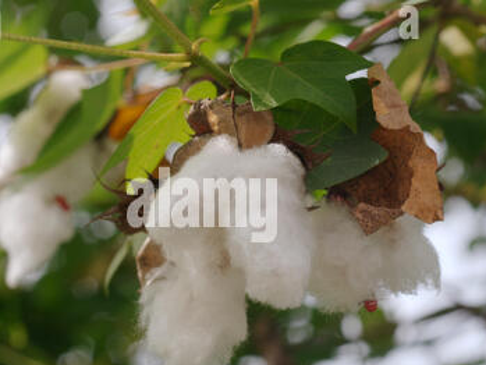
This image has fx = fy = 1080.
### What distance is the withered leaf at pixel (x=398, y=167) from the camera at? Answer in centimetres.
Looks like 27.5 centimetres.

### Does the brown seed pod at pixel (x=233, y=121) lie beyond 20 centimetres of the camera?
Yep

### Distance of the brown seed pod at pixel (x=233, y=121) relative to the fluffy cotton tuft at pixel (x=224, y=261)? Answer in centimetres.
Straight line: 3.6 centimetres.

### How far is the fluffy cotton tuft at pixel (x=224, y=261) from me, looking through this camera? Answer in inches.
11.1 inches.

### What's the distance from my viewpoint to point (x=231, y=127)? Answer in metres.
Looks like 0.282 metres.

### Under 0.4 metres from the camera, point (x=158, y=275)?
Yep

